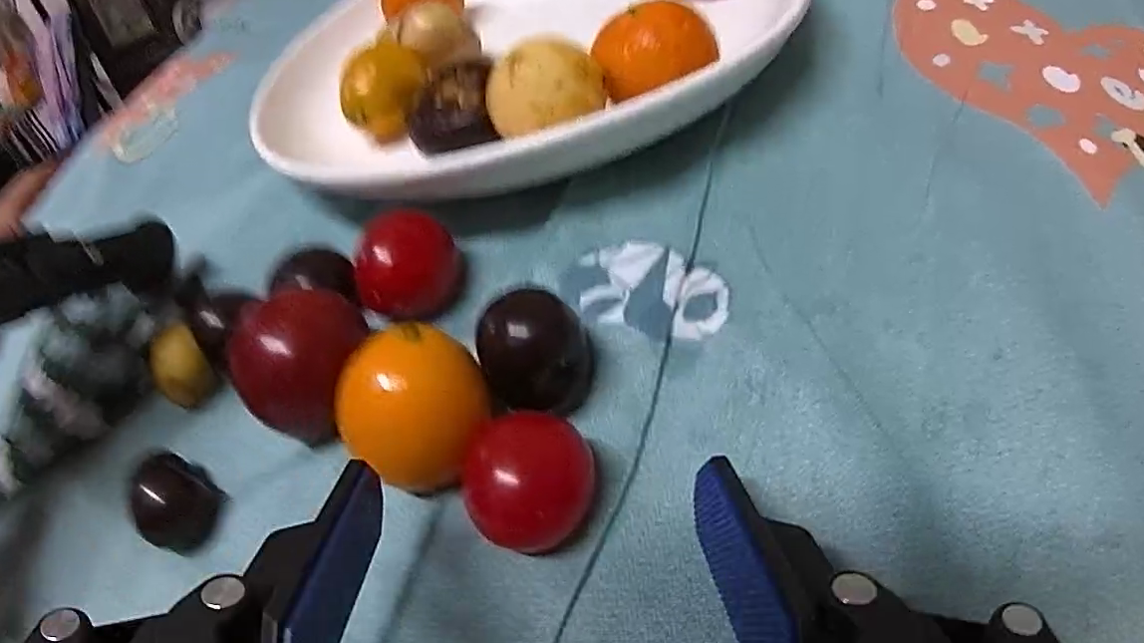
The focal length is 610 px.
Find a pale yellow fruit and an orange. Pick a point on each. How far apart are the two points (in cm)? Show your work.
Pale yellow fruit: pixel (547, 84), depth ≈ 17.0 cm
Orange: pixel (409, 394), depth ≈ 13.0 cm
Gap in the image plane ≈ 9.0 cm
Depth gap = 17.0 − 13.0 = 4.0 cm
Distance = √(gap in the image plane² + depth gap²) = √(9.0² + 4.0²) = 9.8 cm
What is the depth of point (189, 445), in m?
0.179
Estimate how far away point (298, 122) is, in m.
0.262
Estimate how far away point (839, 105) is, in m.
0.188
